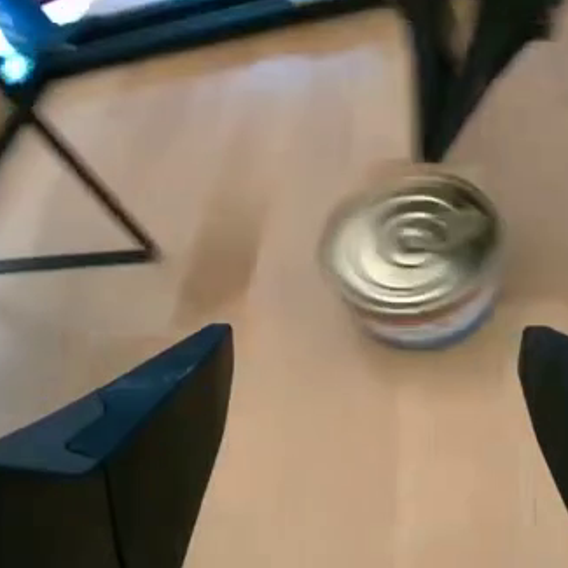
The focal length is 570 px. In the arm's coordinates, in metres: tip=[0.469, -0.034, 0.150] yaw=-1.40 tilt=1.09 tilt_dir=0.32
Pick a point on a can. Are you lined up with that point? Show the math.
Can: at (411, 242)
Spot straight below the gripper: (458, 558)
Error right in the image ≈ 0.004 m
Error up in the image ≈ 0.126 m
Image right, in the arm's axes = (cos(yaw), sin(yaw)) = (cos(-1.40), sin(-1.40)) = (0.170, -0.985)
Image up, in the arm's axes = (-sin(yaw), cos(yaw)) = (0.985, 0.170)
Move = error right × image right + error up × image up = 0.004 × (0.170, -0.985) + 0.126 × (0.985, 0.170) = (0.125, 0.017) m
Target = tip + move = (0.469, -0.034) + (0.125, 0.017) = (0.594, -0.017) m
Distance to move = √(0.125² + 0.017²) = 0.126 m
Lined up (within 0.02 m)? 0.126 ≥ 0.02, so no
